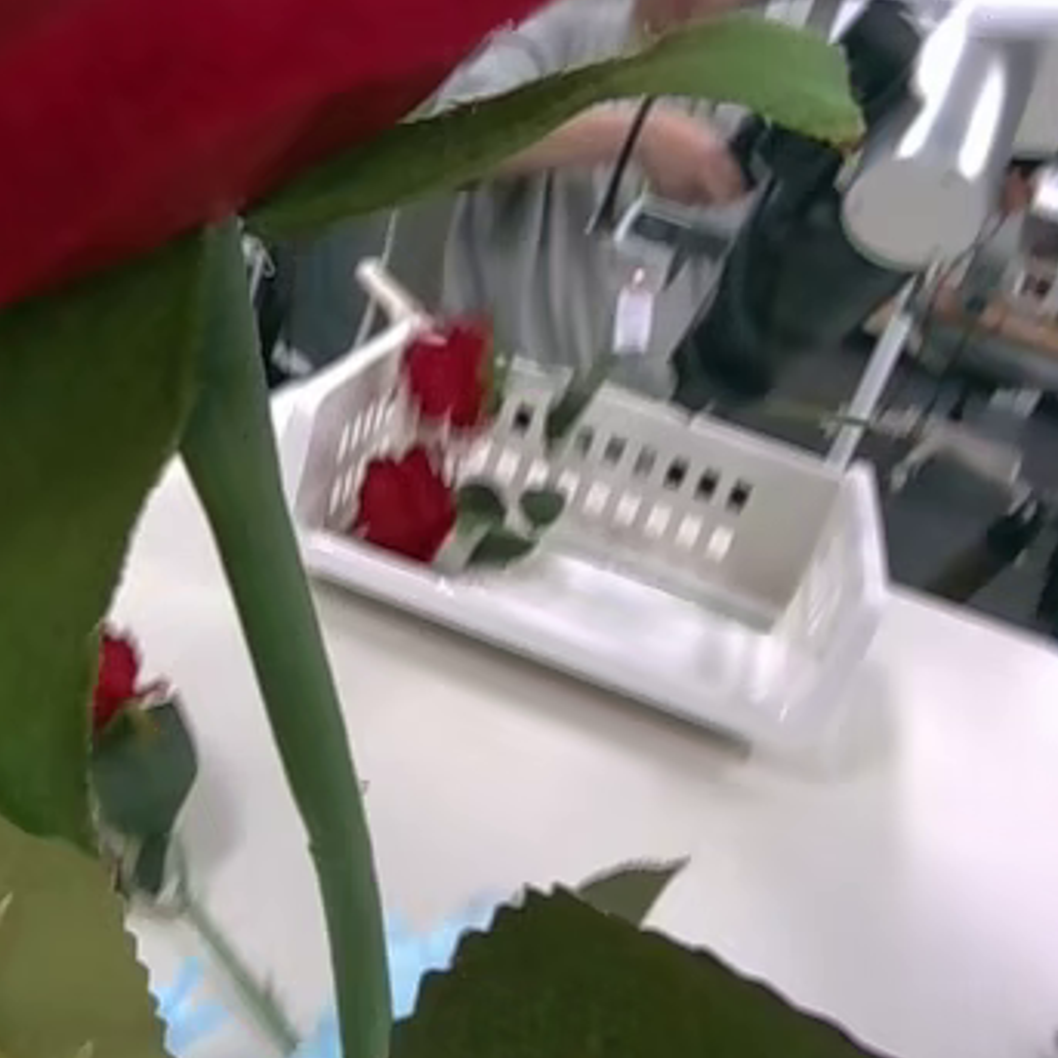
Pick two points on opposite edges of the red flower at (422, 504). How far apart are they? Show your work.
Physical span ≈ 6.2 cm
Edges: (363, 490), (456, 513)
Span in the image = sqrt((456 - 363)^2 + (513 - 490)^2) = 96 px
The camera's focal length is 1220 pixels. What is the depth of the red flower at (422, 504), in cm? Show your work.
Distance = focal length * physical span / span in the image = 1220 * 6.2 / 96 = 78.8 cm
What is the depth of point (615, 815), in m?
0.641
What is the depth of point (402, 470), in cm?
78.8
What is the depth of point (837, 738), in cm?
77.3
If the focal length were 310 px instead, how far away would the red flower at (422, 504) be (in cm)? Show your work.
Distance = focal length * physical span / span in the image = 310 * 6.2 / 96 = 20.0 cm
